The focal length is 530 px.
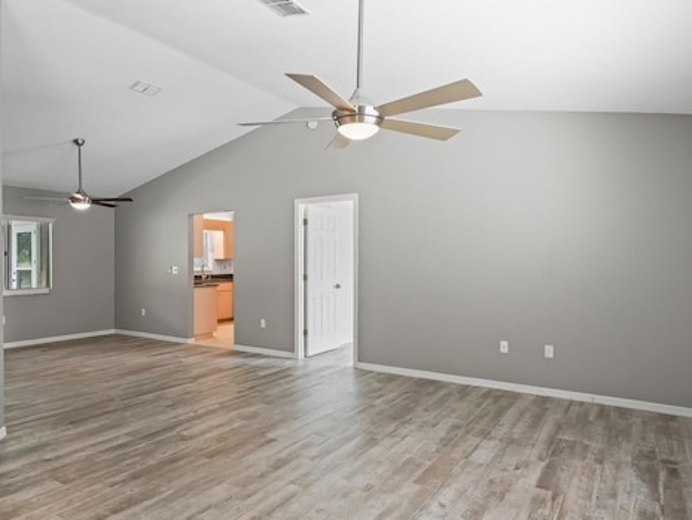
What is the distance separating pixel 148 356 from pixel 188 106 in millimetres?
3346

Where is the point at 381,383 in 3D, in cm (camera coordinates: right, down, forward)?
(37, 131, 572)

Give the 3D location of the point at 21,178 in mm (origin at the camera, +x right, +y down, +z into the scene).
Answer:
(-4603, -1160, 7142)

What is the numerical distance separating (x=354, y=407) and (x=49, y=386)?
10.4 feet

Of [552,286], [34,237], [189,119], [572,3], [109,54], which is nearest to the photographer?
[572,3]

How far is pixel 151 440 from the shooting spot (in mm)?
3841

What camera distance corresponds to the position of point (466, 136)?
5.70 m

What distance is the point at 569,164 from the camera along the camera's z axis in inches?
206

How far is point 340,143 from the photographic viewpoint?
3.66 meters

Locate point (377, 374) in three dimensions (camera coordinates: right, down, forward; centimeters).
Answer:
(35, 131, 612)

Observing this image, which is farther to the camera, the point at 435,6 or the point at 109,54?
the point at 109,54

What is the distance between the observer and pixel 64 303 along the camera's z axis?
8164mm

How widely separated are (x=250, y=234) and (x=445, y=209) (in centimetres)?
284

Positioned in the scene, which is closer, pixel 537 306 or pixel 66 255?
pixel 537 306

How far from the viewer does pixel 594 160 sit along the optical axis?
514cm

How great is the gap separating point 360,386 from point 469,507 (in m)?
2.66

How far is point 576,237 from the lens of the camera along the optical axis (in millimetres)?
5245

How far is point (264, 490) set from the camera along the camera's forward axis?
3072 mm

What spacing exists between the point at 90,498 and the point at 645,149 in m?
5.16

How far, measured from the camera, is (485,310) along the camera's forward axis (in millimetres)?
5682

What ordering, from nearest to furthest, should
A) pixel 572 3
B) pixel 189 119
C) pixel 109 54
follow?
pixel 572 3, pixel 109 54, pixel 189 119

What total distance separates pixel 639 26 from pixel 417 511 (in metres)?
2.95

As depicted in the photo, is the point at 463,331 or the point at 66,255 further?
the point at 66,255
